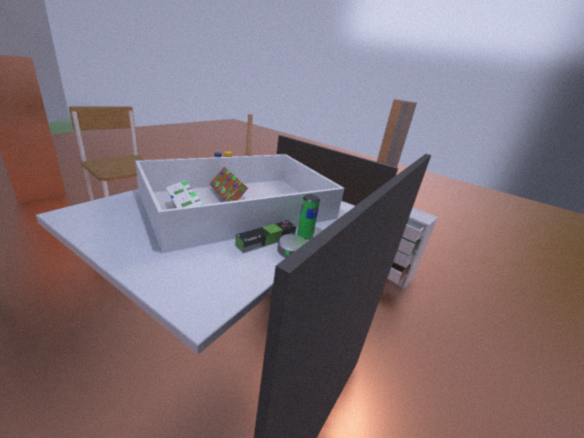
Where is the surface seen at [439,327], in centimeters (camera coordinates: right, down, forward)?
(90.9, 66.7, 179.4)

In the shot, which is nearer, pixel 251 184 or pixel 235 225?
pixel 235 225

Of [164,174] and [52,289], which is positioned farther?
[52,289]

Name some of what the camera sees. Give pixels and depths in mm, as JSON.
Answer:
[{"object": "can", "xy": [289, 244], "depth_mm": 809}, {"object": "box", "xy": [263, 235], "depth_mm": 822}]

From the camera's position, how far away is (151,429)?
1.119 meters

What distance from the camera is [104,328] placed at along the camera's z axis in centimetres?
148.4

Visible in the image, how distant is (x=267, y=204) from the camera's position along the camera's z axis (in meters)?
0.867

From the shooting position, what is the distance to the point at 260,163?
4.079 feet

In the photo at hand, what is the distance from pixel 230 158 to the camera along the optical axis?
115.8 cm

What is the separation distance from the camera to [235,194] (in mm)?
1018

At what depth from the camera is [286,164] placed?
1287 mm

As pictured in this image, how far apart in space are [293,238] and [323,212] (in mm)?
220

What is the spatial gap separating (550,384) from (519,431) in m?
0.427

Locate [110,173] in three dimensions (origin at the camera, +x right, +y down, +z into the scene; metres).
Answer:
(-1.288, -0.321, 2.067)

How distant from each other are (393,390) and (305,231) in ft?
3.367

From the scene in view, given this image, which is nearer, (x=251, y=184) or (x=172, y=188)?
(x=172, y=188)

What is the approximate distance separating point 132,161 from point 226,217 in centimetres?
192.5

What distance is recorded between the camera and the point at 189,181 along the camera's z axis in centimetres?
111.1
